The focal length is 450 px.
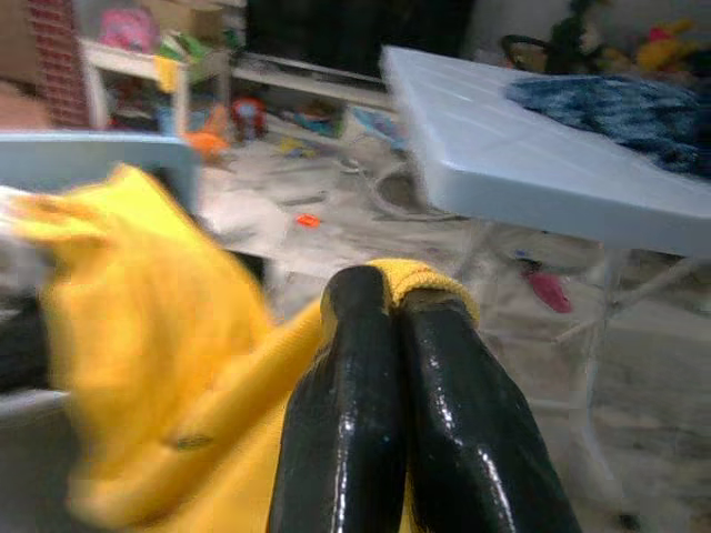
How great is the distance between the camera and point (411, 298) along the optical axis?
0.275ft

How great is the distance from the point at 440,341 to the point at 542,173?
1.364 feet

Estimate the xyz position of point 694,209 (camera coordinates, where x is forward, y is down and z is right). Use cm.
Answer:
(42.3, -5.3, 32.1)

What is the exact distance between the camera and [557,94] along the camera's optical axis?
654 millimetres

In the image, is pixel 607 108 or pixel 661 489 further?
pixel 661 489

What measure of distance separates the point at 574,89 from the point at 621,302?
481 millimetres

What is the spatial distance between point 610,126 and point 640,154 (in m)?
0.063

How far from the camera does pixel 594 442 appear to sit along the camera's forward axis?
98.8cm

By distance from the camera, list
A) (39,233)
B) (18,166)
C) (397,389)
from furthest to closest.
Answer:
(18,166), (39,233), (397,389)

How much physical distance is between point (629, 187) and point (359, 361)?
1.571ft

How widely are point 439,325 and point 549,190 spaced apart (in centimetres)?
38.3

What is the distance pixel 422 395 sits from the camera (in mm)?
61

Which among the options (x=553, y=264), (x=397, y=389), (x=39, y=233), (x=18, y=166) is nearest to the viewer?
(x=397, y=389)

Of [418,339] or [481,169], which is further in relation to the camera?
[481,169]

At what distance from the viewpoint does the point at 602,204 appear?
41.0 centimetres

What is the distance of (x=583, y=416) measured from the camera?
3.273 ft

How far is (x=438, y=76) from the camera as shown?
822 mm

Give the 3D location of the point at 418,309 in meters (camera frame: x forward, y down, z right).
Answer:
(0.076, 0.007, 0.010)

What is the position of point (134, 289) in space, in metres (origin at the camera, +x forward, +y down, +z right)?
(0.336, 0.018, -0.165)

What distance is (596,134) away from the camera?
2.007 ft

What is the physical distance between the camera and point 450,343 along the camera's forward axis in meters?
0.065

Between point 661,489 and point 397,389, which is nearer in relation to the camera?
point 397,389

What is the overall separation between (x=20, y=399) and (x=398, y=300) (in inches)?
12.46
